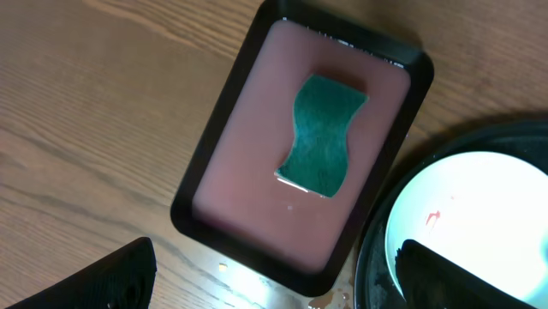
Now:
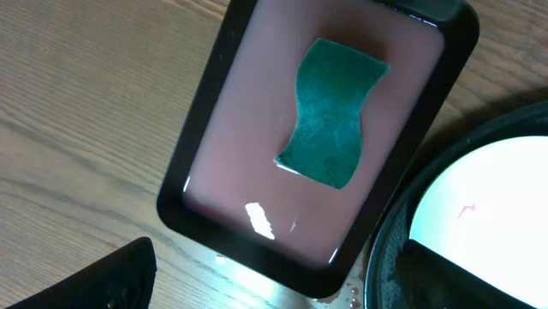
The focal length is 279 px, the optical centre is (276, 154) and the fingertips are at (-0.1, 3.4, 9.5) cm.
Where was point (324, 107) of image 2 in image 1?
[317, 129]
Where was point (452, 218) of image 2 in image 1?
[421, 225]
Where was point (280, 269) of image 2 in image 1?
[278, 270]
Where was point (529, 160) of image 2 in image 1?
[483, 173]
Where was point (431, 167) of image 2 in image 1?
[405, 178]
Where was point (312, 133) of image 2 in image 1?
[306, 150]
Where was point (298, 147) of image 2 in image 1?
[295, 161]
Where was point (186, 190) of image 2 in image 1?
[195, 201]
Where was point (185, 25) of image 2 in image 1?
[202, 63]
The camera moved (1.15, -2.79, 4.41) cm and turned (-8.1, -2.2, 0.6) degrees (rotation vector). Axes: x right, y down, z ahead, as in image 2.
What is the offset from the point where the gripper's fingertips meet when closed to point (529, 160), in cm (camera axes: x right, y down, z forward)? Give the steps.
Same point in image 1: (483, 173)
Lens distortion: small
Without the rotation = (483, 173) rotated by (8.1, 2.2, -0.6) degrees = (500, 131)
Shift in x = 500 − 529 = -29 px
Pixels from centre = 500 − 276 = 224 px
Depth = (focal length × move right − pixels from centre × move ahead) / shift = (279 × 1.15 − 224 × 4.41) / (-29) = (320.85 − 987.84) / (-29) = -666.99 / (-29) = 23.0 cm
Right of the camera ≈ 21.2 cm
Down from the camera ≈ 0.5 cm
Offset = (right, down, depth) − fingertips = (21.2, 0.5, 23.0) − (-0.1, 3.4, 9.5) = (21.3, -2.9, 13.5) cm
Would closing now pinch that exact spot? no
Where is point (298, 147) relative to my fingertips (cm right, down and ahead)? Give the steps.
Same point in image 1: (295, 161)
Lens distortion: small
Without the rotation = (295, 161) rotated by (8.1, 2.2, -0.6) degrees = (306, 121)
Shift in y = 121 − 147 = -26 px
Pixels from centre = 121 − 154 = -33 px
Depth = (focal length × move down − pixels from centre × move ahead) / shift = (279 × (-2.79) − (-33) × 4.41) / (-26) = (-778.41 − (-145.53)) / (-26) = -632.88 / (-26) = 24.3 cm
Right of the camera = (x − centre x) × depth / focal length = (298 − 276) × 24.3 / 279 = 1.9 cm
Down from the camera = (y − centre y) × depth / focal length = (147 − 154) × 24.3 / 279 = -0.6 cm
Offset = (right, down, depth) − fingertips = (1.9, -0.6, 24.3) − (-0.1, 3.4, 9.5) = (2.0, -4.0, 14.8) cm
Would closing now pinch that exact spot? no
